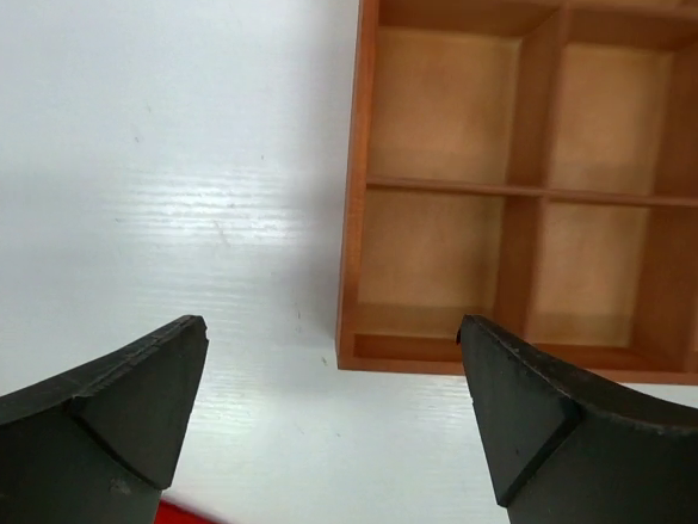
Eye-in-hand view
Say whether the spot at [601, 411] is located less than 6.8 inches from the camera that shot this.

yes

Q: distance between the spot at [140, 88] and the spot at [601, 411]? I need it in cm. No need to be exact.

25 centimetres

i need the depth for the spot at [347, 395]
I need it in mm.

263 millimetres

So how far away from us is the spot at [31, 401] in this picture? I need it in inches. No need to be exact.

3 inches

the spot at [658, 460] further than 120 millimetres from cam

no

